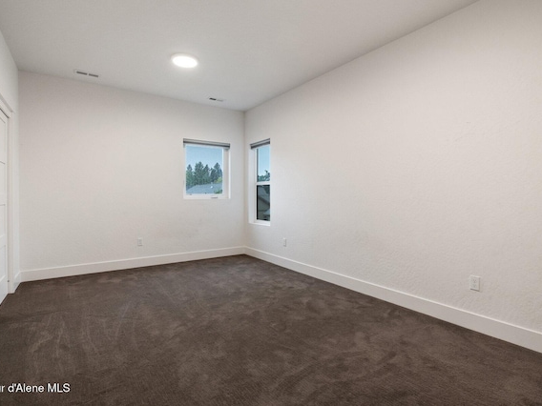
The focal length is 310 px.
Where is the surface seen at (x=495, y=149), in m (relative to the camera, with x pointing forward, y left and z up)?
(2.35, -1.75, 0.42)

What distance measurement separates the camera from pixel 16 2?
8.28 feet

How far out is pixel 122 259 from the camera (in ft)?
15.1

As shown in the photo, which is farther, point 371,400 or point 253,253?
point 253,253

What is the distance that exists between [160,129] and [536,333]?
5009 millimetres

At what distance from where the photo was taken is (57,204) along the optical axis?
414 cm

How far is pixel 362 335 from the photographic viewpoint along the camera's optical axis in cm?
238

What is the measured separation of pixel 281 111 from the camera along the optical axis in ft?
15.5

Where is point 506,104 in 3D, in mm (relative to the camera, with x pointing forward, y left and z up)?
(2292, -1792, 752)

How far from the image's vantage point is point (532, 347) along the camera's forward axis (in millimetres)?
2149

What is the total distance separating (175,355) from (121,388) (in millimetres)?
404

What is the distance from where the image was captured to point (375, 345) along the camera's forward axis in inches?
87.5

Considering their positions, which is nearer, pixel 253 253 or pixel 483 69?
pixel 483 69

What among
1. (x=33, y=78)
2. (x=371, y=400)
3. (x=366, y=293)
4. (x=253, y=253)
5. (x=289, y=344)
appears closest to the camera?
(x=371, y=400)

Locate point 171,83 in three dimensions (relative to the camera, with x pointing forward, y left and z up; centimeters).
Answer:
(427, 138, 166)

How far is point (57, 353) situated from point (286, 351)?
1587 mm

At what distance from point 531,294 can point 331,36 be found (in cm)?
276

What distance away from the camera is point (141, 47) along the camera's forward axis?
3223mm

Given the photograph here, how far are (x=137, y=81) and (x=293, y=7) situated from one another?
2616mm

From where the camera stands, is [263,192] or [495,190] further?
[263,192]

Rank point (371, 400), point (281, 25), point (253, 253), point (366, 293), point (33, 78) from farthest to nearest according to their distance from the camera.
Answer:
point (253, 253)
point (33, 78)
point (366, 293)
point (281, 25)
point (371, 400)

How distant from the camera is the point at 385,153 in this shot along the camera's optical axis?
319 centimetres

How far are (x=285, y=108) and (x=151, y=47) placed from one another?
206 centimetres
